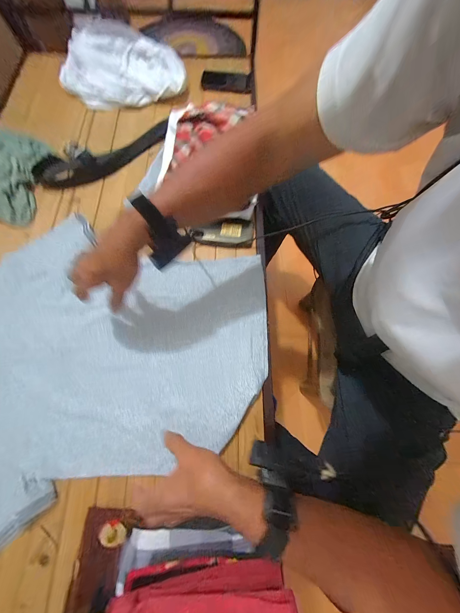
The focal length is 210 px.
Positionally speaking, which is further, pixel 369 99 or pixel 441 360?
pixel 441 360

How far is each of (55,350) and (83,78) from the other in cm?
81.9

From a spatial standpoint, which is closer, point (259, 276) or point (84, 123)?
point (259, 276)

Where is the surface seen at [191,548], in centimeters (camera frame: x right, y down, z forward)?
(-5.5, 34.6, 29.7)

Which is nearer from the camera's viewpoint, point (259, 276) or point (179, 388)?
point (179, 388)

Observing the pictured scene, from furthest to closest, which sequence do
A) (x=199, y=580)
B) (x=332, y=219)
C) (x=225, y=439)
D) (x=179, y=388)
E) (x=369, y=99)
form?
1. (x=332, y=219)
2. (x=179, y=388)
3. (x=225, y=439)
4. (x=199, y=580)
5. (x=369, y=99)

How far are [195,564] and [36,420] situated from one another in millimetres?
360

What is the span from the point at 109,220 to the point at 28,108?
46.2 centimetres

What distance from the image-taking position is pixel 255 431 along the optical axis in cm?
39.9

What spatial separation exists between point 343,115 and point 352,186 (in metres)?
0.417

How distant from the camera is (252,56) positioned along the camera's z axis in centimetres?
74.1

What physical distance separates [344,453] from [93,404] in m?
0.482

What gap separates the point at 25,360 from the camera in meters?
0.416

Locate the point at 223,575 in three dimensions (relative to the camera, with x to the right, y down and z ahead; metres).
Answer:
(-0.008, 0.352, 0.271)

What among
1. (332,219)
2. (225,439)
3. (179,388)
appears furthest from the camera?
(332,219)

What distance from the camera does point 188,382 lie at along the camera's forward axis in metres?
0.415

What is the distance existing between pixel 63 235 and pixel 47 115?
54.2cm

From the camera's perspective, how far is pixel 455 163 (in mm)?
191

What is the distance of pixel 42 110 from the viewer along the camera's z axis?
660 mm

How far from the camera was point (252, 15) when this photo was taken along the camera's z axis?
67.3 centimetres

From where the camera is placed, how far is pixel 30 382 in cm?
40.7

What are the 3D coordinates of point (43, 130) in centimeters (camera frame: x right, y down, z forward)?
(-63.8, -60.4, 71.2)

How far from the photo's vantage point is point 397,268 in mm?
221
